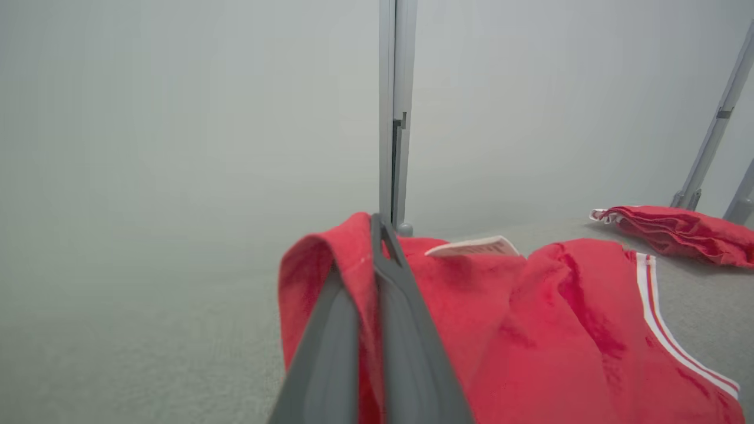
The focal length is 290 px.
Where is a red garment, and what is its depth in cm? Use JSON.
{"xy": [684, 233], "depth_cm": 33.2}
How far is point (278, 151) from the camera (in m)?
0.54
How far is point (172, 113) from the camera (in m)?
0.46
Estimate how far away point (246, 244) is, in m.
0.59
